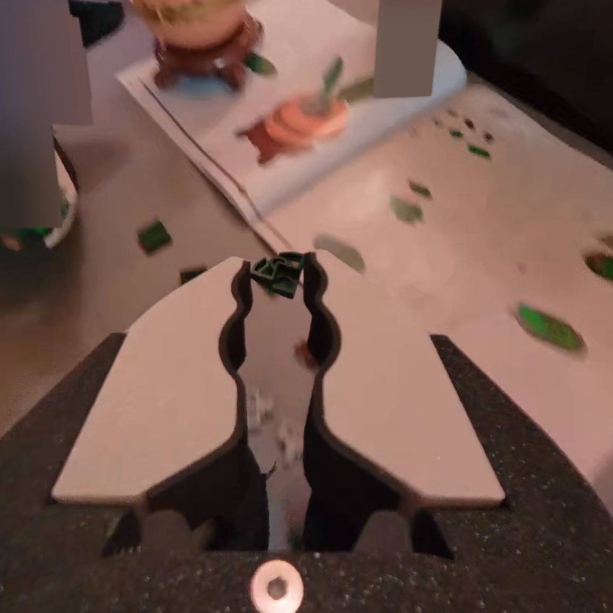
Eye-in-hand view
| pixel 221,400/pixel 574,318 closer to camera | pixel 221,400 |
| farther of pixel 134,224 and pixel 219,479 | pixel 134,224 |
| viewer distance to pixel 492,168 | 10.1in |
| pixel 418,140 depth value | 10.5in |
